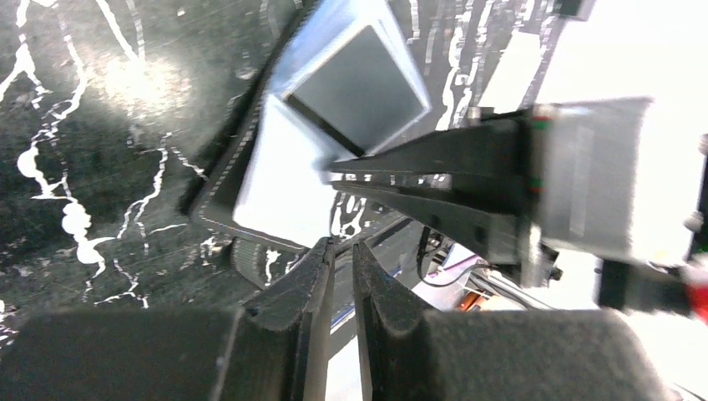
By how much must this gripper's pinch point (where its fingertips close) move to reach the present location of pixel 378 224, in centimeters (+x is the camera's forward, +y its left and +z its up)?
(19.3, -3.2, -0.1)

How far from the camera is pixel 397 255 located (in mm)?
422

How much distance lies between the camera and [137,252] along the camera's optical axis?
0.16 metres

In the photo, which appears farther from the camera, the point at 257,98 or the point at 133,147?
the point at 257,98

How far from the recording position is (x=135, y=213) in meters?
0.15

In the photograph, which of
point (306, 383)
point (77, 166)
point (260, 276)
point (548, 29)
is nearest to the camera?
point (306, 383)

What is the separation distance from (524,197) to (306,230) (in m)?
0.14

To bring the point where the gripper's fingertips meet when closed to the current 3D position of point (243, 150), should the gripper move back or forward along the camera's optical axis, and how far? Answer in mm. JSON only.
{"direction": "forward", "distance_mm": 24}

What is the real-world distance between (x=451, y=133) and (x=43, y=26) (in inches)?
6.06

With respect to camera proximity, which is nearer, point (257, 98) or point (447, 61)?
point (257, 98)

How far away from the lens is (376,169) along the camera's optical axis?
0.681 feet

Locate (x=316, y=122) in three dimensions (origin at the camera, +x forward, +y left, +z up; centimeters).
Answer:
(19.4, 1.7, 4.4)

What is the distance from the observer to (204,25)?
0.463 feet

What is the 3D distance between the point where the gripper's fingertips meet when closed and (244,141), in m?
0.07

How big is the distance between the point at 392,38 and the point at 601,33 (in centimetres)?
58.7

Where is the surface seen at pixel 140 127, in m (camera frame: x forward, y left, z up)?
(0.138, 0.080, 0.030)

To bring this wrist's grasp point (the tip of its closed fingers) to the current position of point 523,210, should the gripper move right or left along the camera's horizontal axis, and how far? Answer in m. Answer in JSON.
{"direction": "right", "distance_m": 0.073}

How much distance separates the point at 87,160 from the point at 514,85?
17.35 inches

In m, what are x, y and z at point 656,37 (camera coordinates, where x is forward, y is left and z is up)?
(0.538, -0.466, 0.251)

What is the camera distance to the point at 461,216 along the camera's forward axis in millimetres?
167

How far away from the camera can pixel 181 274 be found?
18.4 cm

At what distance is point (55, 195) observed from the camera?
126 millimetres

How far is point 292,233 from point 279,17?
12.0 centimetres

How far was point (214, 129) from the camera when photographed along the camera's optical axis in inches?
6.49

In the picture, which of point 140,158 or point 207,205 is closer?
point 140,158

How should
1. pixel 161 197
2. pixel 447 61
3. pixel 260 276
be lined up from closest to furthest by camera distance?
pixel 161 197, pixel 260 276, pixel 447 61

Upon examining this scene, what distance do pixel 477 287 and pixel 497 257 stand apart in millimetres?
743
